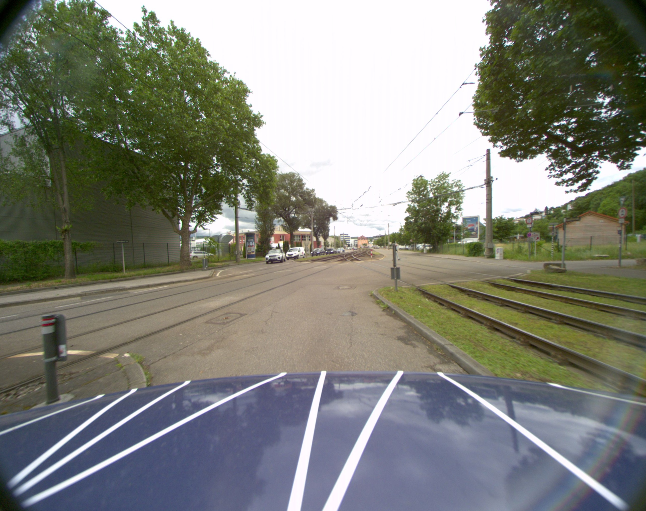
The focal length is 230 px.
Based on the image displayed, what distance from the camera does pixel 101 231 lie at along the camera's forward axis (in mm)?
21433

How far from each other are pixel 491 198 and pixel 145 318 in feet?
92.5

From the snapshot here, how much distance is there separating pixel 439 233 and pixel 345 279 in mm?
35991

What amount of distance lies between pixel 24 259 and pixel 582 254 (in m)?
40.4

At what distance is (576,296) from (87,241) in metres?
32.0

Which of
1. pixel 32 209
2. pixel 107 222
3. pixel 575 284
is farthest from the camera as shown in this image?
pixel 107 222

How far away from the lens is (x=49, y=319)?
6207 millimetres

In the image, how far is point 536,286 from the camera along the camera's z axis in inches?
329

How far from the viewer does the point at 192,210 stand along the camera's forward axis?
22913 mm

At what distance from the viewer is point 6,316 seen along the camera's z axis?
6822 millimetres

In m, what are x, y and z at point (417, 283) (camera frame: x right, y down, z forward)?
(3.62, 0.98, 8.84)

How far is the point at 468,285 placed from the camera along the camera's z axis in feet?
27.8

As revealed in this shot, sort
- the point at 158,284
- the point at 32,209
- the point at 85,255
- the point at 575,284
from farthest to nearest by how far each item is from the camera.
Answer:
the point at 85,255
the point at 32,209
the point at 158,284
the point at 575,284

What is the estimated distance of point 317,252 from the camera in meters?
43.2

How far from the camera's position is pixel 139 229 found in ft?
81.1

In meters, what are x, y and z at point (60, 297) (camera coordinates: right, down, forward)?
(-10.62, 1.60, 9.14)

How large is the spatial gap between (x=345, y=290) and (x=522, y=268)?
12.1m

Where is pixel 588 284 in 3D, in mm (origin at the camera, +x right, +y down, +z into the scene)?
(9265, 918, 7969)

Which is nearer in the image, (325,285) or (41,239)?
(325,285)

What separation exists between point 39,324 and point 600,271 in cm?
2101

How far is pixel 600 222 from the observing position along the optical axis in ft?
94.6

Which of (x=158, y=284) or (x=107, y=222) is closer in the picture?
(x=158, y=284)

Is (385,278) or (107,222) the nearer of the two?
(385,278)
